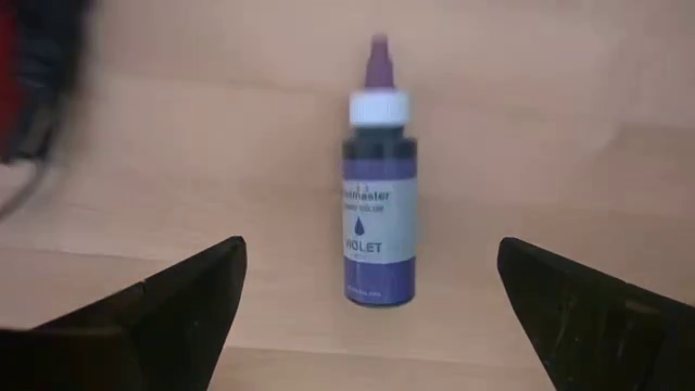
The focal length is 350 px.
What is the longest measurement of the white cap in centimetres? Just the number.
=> 2.6
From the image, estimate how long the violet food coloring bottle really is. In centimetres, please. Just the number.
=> 11.9
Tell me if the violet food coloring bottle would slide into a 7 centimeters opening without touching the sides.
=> yes
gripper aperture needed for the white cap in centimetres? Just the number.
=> 1.5
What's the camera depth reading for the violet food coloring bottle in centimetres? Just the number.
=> 14.7
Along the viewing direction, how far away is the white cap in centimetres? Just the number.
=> 14.6
